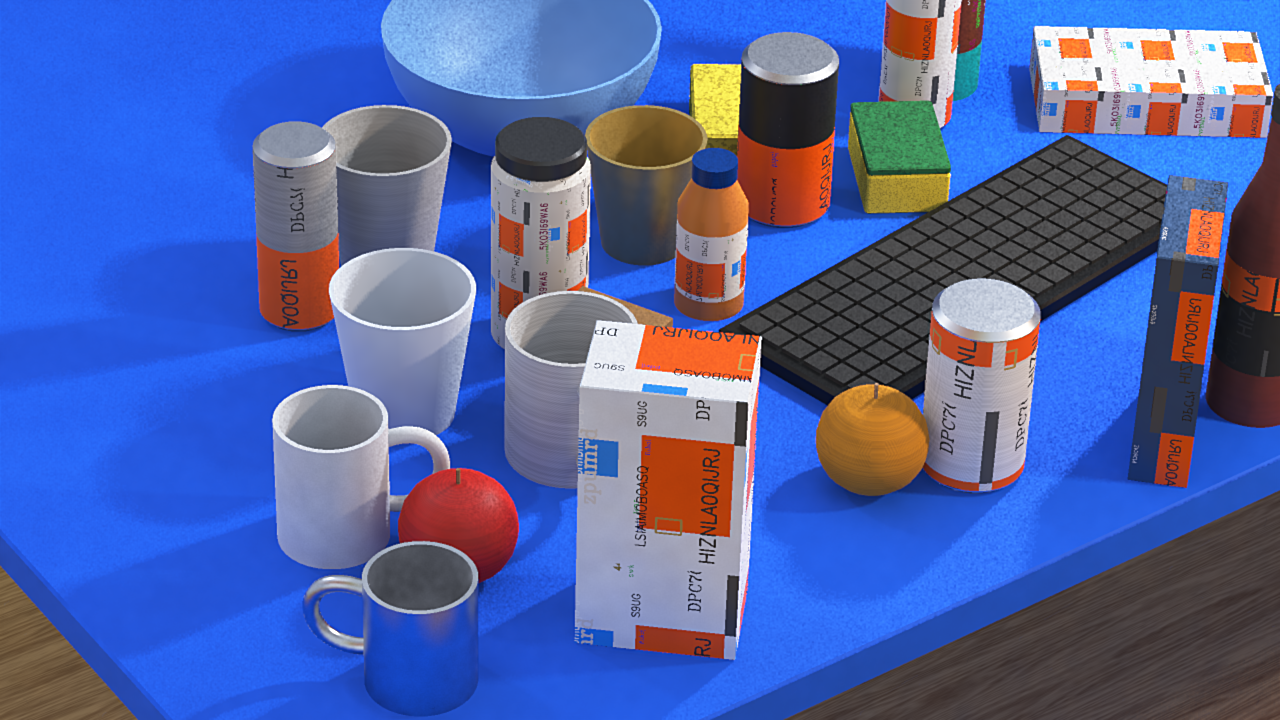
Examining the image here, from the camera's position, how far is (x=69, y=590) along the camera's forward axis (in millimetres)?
2117

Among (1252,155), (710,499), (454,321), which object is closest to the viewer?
(710,499)

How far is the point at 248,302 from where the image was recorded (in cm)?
236.9

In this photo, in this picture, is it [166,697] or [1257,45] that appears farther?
[1257,45]

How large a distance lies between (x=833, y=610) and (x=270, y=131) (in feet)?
1.609

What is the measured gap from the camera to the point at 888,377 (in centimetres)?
228.8

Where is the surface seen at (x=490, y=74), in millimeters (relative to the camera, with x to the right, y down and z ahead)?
(-109, -208, 2597)

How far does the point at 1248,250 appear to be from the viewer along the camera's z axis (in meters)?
2.215

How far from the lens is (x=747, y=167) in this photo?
2442 millimetres

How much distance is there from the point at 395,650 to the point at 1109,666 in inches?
53.47

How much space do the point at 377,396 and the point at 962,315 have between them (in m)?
0.367

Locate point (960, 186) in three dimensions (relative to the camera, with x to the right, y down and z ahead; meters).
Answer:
(0.225, -0.122, 2.509)

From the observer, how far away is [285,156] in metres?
2.267

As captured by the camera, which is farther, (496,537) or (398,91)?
(398,91)

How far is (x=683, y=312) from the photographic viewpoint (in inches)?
93.30

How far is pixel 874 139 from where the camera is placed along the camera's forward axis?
2486 millimetres

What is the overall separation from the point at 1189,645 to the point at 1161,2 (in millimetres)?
762
